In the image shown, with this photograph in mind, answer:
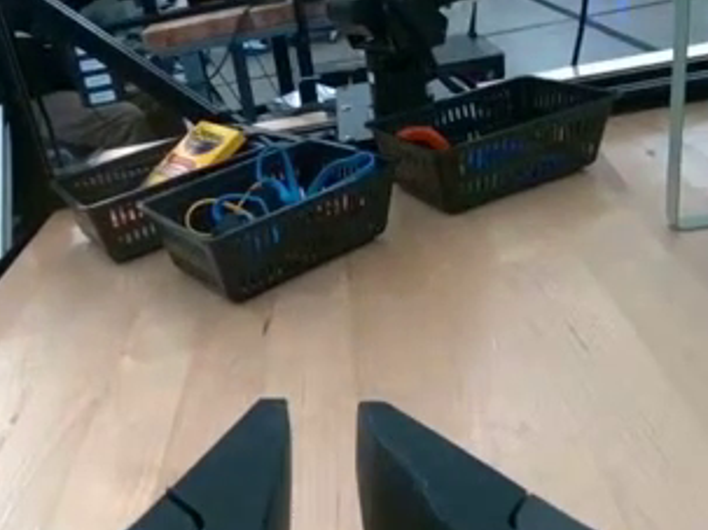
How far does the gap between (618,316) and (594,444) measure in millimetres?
106

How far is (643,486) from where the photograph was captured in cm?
30.1

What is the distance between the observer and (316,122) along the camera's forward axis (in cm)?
83.3

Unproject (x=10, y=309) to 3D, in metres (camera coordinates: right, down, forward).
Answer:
(-0.252, 0.032, 0.531)

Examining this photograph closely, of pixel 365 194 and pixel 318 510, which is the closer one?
pixel 318 510

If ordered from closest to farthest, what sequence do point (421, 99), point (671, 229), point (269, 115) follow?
1. point (671, 229)
2. point (421, 99)
3. point (269, 115)

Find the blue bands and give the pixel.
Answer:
[274,185]

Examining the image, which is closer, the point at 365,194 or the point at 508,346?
the point at 508,346

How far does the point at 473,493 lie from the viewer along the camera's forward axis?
76 mm

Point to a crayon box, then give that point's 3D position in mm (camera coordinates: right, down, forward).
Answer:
(211,145), at (-119, -99, 626)

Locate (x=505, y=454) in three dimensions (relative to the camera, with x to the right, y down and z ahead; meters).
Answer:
(0.063, 0.080, 0.328)

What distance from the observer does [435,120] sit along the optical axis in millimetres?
641

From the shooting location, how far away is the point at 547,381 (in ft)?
1.214

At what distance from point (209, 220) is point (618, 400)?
316 mm

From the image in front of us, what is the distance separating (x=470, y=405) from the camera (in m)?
0.360

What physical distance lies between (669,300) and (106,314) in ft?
1.121

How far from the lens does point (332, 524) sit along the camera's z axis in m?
0.301

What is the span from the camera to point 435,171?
0.544m
